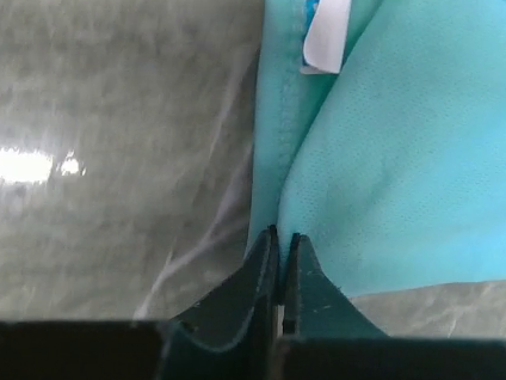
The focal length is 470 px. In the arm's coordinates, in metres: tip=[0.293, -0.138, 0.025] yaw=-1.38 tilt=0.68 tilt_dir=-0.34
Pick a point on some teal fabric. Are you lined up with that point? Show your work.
Teal fabric: at (498, 134)
Going straight down, the gripper lands at: (277, 230)
Error right in the image ≈ 0.083 m
Error up in the image ≈ 0.030 m
Image right, in the arm's axes = (cos(yaw), sin(yaw)) = (cos(-1.38), sin(-1.38)) = (0.190, -0.982)
Image up, in the arm's axes = (-sin(yaw), cos(yaw)) = (0.982, 0.190)
Move = error right * image right + error up * image up = 0.083 * (0.190, -0.982) + 0.030 * (0.982, 0.190) = (0.045, -0.076) m
Goal = tip + move = (0.293, -0.138) + (0.045, -0.076) = (0.338, -0.214) m
Distance to move = sqrt(0.045^2 + (-0.076)^2) = 0.088 m
Lined up (within 0.02 m)? 0.088 >= 0.02, so no
